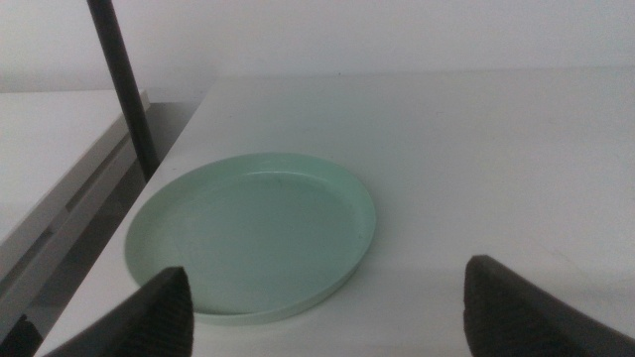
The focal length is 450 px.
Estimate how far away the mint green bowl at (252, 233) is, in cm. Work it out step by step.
Physical size ≈ 18.4 cm
Opposite edges: (126, 238), (372, 238)
Apparent size = 372 − 126 = 246 px
Distance from the camera = focal length × physical size ÷ apparent size = 450 × 18.4 ÷ 246 = 33.7 cm
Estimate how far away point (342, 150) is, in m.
0.462
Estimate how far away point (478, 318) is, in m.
0.110
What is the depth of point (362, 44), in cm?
59.0
